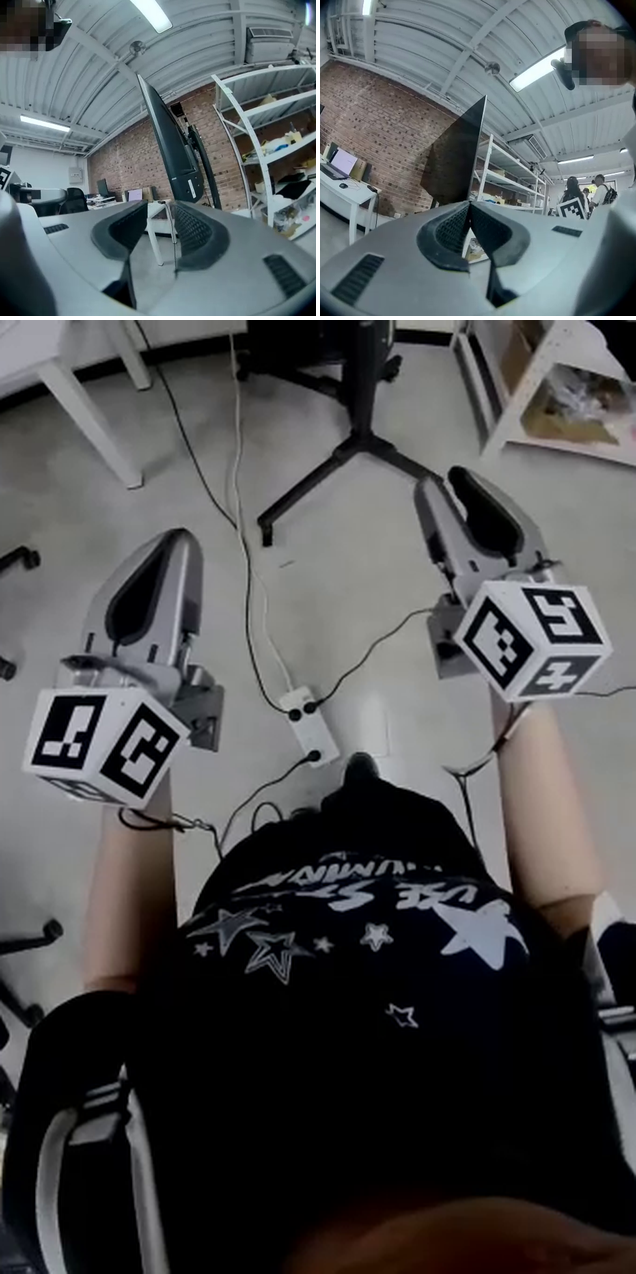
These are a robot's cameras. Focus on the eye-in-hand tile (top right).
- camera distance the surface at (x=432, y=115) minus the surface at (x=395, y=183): 492 mm
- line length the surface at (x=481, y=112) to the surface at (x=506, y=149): 2298 mm
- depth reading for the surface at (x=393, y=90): 1053 mm
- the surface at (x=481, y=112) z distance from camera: 517 mm
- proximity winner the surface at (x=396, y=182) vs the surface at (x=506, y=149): The surface at (x=396, y=182)
